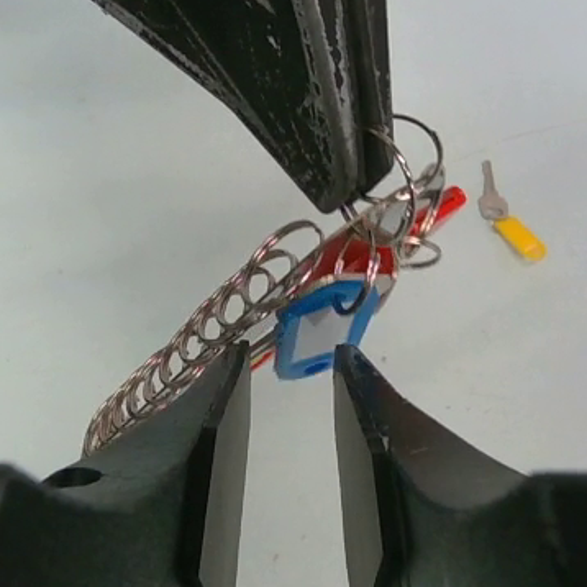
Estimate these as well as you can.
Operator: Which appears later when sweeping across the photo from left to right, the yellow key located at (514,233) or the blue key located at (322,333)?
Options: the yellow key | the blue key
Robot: the yellow key
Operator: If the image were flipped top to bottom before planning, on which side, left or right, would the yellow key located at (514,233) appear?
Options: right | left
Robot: right
